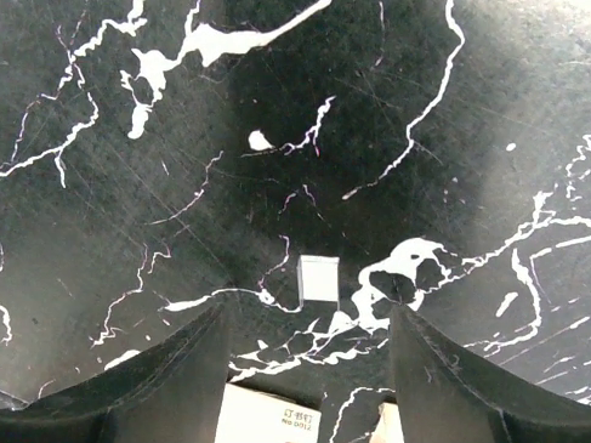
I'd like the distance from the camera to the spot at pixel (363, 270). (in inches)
5.8

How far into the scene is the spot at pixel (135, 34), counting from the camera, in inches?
4.6

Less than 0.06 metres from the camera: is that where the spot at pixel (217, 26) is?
nope

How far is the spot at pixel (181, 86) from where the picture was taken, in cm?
12.3

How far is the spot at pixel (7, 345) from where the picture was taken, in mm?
206

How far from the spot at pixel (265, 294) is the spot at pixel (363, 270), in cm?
3.6

